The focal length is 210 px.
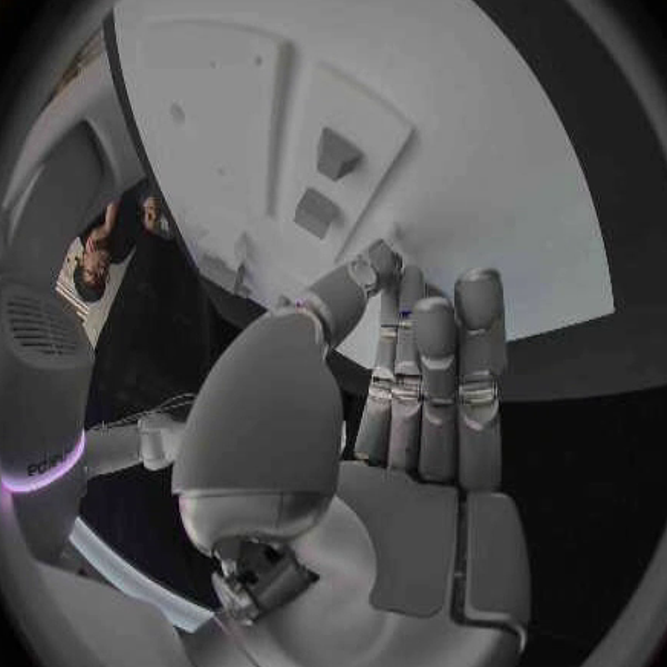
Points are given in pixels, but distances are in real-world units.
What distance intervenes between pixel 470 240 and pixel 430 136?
0.198ft

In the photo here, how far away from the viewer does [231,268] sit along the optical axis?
0.259 m

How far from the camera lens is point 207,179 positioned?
0.145 m

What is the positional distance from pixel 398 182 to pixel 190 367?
1.518 metres

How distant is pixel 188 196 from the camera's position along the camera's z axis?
0.174m

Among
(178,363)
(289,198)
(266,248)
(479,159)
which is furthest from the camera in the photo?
(178,363)

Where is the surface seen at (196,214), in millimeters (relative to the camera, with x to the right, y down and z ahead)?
(-148, -103, 183)

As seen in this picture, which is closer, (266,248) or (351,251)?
(351,251)

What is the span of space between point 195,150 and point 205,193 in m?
0.042

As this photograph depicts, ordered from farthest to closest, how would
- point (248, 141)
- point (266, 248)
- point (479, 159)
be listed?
1. point (266, 248)
2. point (248, 141)
3. point (479, 159)

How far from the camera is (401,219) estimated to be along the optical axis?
12.4 centimetres

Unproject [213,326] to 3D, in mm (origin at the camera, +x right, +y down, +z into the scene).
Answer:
(-851, -45, 1333)

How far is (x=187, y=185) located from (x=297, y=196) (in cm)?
13.3

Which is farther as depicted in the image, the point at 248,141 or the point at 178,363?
the point at 178,363

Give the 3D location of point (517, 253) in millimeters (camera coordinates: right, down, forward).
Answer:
(116, -43, 95)

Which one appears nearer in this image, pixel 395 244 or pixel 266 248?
pixel 395 244

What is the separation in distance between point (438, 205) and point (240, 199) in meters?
0.152

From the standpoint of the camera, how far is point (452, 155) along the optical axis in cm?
7.9

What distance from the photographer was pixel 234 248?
20.3cm

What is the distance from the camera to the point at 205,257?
0.251m

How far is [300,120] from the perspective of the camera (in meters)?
0.095

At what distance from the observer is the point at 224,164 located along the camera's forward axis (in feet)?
0.417

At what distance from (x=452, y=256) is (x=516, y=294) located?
0.058m
